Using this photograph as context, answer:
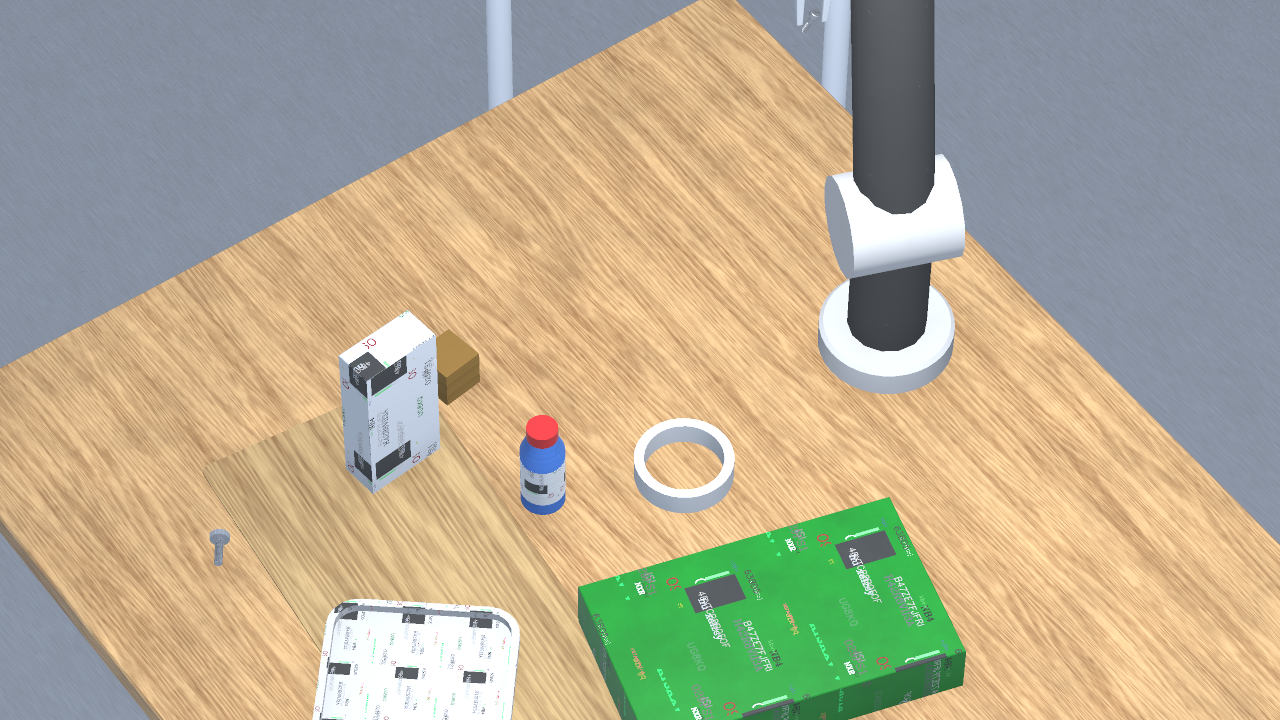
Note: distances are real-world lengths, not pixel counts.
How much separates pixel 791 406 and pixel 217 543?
0.567 metres

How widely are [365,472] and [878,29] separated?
2.139 feet

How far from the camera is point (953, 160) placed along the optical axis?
19.085ft

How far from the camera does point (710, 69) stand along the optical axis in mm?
5040

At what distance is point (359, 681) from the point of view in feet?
14.942

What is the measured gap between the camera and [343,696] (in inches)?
178.89

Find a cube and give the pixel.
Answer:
(455,367)

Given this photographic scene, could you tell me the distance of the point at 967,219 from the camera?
5760 millimetres

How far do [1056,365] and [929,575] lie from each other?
285 millimetres

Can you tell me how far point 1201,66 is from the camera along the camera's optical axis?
232.80 inches

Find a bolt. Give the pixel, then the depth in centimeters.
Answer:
(219,541), 464.4 centimeters

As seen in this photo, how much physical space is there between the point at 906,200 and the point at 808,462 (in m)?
0.284

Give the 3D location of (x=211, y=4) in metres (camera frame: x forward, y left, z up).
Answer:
(5.966, 0.514, 0.426)

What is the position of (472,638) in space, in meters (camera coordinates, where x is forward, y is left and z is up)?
(4.586, 0.154, -0.257)

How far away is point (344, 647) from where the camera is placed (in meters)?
4.578

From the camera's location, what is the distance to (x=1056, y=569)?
464.6cm
